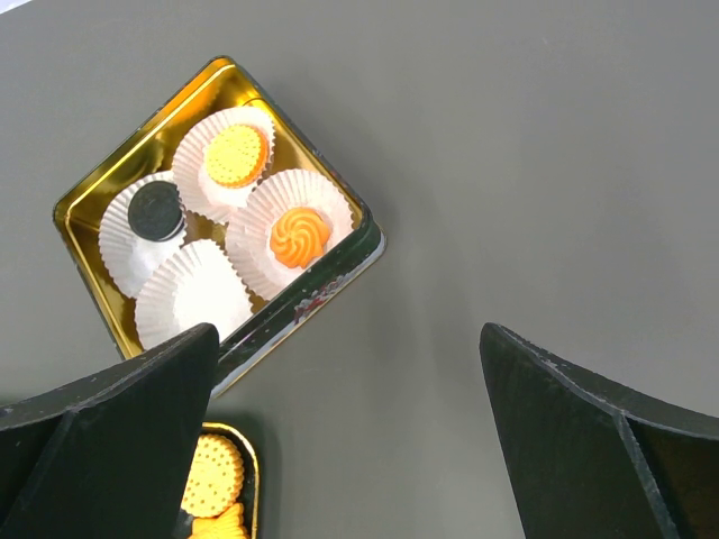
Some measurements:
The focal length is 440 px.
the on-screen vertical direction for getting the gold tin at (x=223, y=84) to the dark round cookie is down
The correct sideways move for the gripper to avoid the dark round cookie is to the right.
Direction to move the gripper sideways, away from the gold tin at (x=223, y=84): right.
